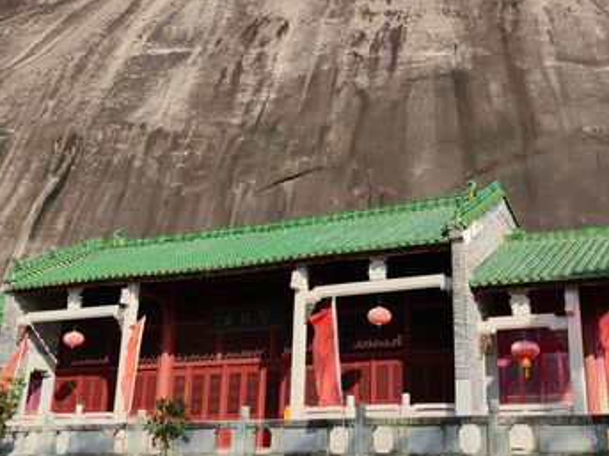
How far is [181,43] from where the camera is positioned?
3927cm

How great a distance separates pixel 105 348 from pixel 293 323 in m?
5.50

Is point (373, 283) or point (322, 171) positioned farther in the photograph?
point (322, 171)

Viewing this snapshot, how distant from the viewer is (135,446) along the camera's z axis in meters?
15.7

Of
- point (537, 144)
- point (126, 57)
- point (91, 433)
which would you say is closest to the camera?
point (91, 433)

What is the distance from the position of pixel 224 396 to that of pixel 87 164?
15.9m

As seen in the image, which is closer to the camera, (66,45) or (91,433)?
(91,433)

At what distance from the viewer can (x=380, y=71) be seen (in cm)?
3511

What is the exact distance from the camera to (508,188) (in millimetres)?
28532

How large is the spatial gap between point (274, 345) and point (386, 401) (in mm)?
2949

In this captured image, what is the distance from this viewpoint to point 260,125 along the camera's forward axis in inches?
1325

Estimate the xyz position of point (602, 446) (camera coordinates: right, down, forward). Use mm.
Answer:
(4102, 2987, 12111)

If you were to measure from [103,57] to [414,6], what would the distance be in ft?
47.1

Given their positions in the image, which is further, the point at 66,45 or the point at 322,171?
the point at 66,45

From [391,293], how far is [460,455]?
21.7 feet

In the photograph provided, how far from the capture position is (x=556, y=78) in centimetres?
3258

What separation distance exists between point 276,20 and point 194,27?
153 inches

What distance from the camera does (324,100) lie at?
3421 centimetres

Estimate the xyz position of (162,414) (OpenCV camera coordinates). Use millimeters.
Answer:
(-2332, 3048, 14659)

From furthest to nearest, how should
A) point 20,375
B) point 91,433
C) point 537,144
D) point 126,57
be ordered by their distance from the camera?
point 126,57 > point 537,144 > point 20,375 > point 91,433

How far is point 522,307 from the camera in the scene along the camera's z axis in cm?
1703

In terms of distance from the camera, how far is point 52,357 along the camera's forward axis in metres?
21.7

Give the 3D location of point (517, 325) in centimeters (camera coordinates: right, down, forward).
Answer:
(413, 188, 1690)
